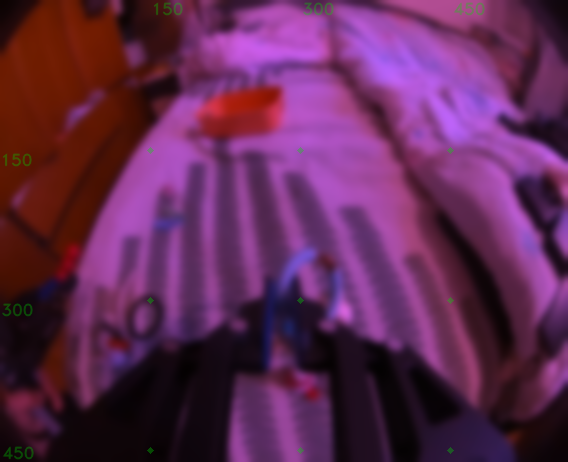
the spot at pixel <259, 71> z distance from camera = 71.3cm
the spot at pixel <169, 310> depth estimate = 26.5cm
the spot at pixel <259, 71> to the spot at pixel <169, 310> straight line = 86.9cm
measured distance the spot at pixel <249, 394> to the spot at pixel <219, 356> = 20.1cm
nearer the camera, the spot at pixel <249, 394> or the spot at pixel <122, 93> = the spot at pixel <249, 394>
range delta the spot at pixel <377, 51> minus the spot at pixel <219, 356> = 58.5cm
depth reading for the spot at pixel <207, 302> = 26.8cm
